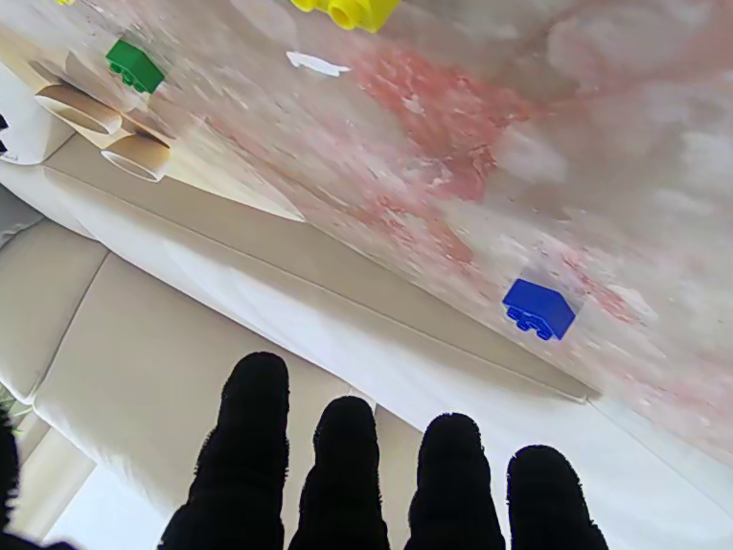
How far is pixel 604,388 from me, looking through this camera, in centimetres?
44.9 centimetres.
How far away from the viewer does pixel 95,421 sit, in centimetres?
55.9 centimetres.
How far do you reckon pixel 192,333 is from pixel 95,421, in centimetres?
14.8 centimetres.
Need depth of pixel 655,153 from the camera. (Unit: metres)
0.167 metres.
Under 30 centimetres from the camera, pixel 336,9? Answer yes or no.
Yes.
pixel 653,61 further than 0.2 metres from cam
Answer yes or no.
No.
